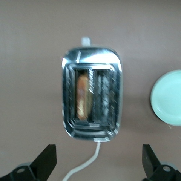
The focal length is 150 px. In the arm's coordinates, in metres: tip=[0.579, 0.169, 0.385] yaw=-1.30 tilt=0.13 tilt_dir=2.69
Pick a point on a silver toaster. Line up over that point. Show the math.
Silver toaster: at (91, 98)
Going straight down, the gripper lands at: (111, 101)
Offset right in the picture ~ -0.053 m
Offset up in the picture ~ 0.006 m
Picture right, in the arm's axes = (cos(yaw), sin(yaw)) = (cos(-1.30), sin(-1.30)) = (0.267, -0.964)
Picture up, in the arm's axes = (-sin(yaw), cos(yaw)) = (0.964, 0.267)
Move = offset right * picture right + offset up * picture up = -0.053 * (0.267, -0.964) + 0.006 * (0.964, 0.267) = (-0.008, 0.053) m
Goal = tip + move = (0.579, 0.169) + (-0.008, 0.053) = (0.571, 0.222) m
Distance to move = sqrt((-0.008)**2 + 0.053**2) = 0.054 m
Lined up before the move (within 0.02 m)? 0.054 >= 0.02, so no
